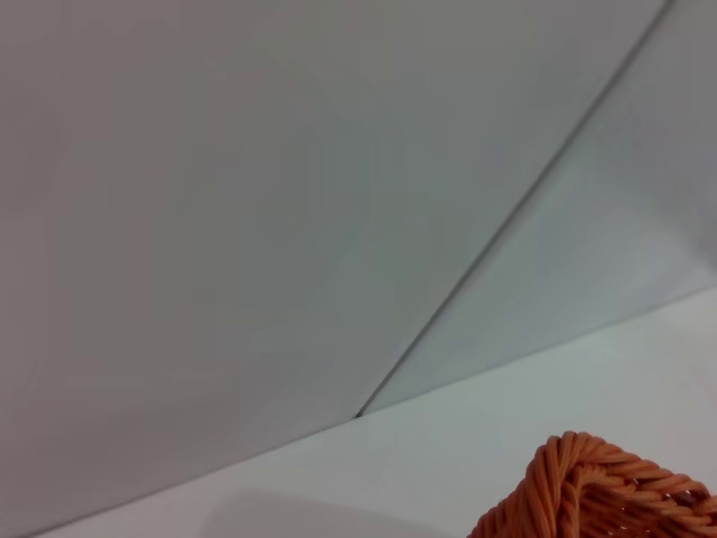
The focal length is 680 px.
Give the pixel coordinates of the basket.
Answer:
(595,492)

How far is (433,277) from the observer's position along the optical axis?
11.70 inches

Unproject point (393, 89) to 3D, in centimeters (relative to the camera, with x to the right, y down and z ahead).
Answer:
(1.1, -4.9, 18.3)

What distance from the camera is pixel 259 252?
0.21m

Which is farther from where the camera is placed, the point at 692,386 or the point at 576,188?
the point at 692,386

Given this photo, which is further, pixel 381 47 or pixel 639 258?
pixel 639 258

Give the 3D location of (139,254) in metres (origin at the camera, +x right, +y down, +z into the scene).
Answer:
(-0.055, -0.004, 0.179)

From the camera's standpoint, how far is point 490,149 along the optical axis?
0.774ft

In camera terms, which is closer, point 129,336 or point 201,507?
point 129,336

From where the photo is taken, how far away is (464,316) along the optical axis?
14.27 inches

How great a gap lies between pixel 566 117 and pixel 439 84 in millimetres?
75

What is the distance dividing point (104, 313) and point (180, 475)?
149 millimetres

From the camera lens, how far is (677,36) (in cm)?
24.5

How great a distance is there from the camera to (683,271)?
0.58m

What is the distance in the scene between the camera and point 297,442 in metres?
0.37

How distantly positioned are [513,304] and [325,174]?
0.753ft

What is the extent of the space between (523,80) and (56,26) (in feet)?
0.46

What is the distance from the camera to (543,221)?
31.5cm
